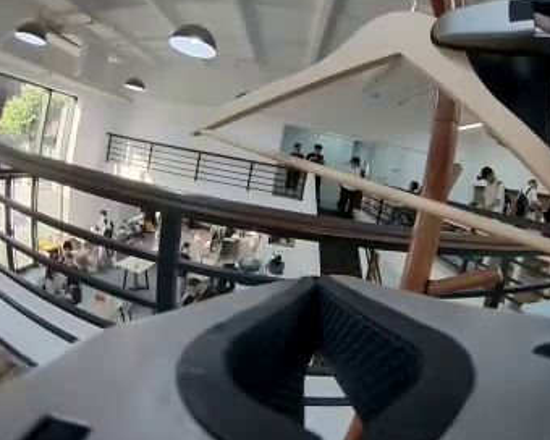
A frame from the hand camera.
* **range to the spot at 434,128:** 231 mm
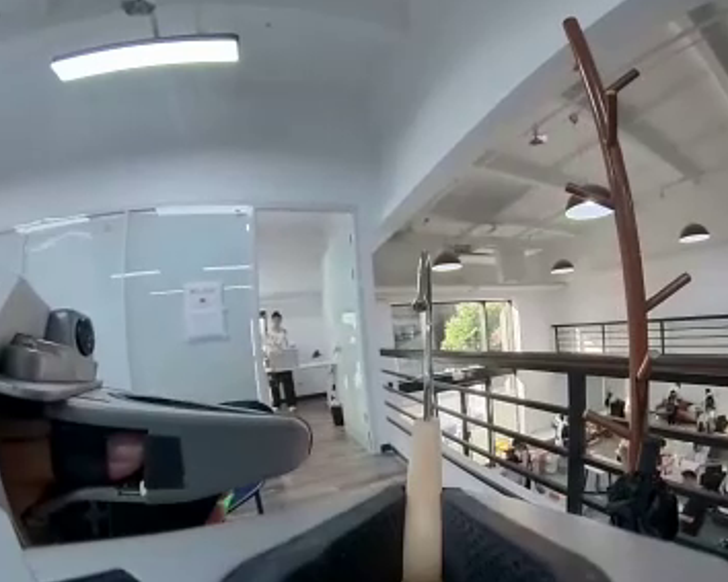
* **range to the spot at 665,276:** 4170 mm
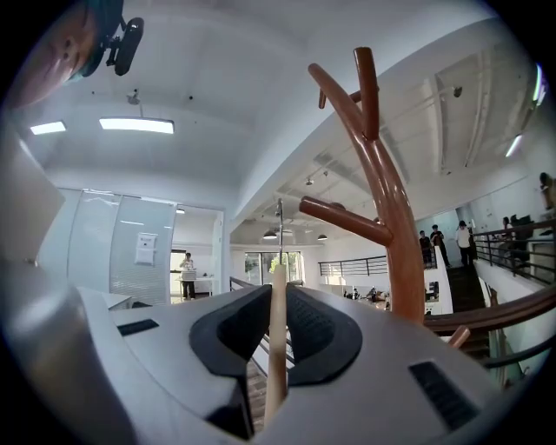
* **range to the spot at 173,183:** 2146 mm
